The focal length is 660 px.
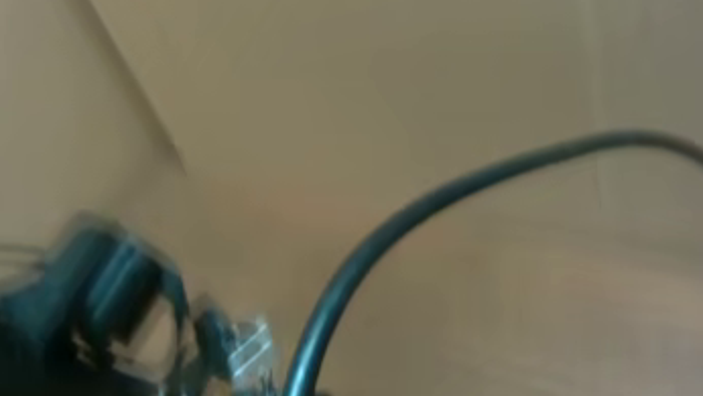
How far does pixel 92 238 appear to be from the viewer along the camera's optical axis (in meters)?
0.363

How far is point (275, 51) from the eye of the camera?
2.501 ft

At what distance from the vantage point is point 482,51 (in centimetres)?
60.7

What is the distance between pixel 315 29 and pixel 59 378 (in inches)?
18.51

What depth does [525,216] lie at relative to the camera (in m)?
0.709

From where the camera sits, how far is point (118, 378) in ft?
1.210

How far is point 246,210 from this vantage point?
0.888 meters

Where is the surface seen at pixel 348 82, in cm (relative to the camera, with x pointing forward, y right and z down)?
(73.4, -0.5, -12.9)

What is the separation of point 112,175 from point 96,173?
30mm

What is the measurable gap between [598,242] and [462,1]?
268mm

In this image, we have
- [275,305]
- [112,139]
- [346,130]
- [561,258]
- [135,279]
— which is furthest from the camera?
[112,139]

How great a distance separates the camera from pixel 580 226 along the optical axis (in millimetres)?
676

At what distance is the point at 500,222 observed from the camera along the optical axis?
71.5 centimetres

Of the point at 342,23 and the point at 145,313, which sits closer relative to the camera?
the point at 145,313

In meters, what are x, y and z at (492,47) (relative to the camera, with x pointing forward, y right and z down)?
(0.597, 0.125, -0.135)

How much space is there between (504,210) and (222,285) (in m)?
0.344

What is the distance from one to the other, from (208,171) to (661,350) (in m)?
0.658

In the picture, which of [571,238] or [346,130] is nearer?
[571,238]

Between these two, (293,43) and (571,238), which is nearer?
(571,238)

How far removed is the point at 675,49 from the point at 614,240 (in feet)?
0.671

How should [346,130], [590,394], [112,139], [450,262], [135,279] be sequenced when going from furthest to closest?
1. [112,139]
2. [346,130]
3. [450,262]
4. [590,394]
5. [135,279]

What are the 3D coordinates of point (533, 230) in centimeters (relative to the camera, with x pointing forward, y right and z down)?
(69.3, 18.5, 3.3)

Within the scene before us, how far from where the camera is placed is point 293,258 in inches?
31.06
